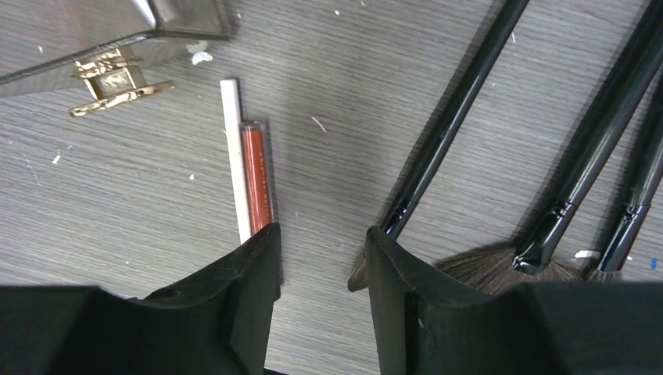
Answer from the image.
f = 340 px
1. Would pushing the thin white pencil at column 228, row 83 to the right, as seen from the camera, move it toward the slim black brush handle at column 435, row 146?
yes
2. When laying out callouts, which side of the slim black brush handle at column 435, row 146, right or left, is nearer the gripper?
left
